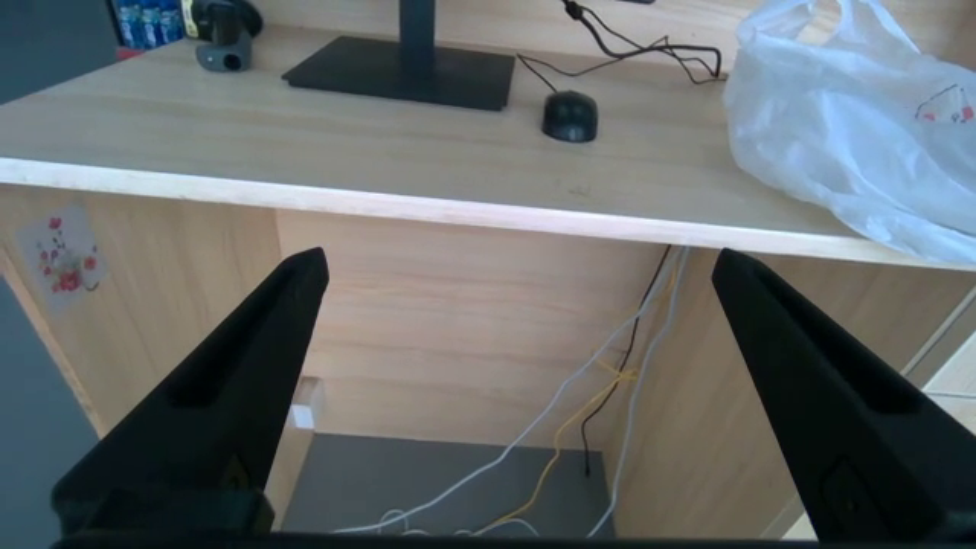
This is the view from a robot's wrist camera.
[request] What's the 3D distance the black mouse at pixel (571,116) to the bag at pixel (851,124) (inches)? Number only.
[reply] 8.3
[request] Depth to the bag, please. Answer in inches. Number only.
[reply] 13.1
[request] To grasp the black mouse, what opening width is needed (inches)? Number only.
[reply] 1.8
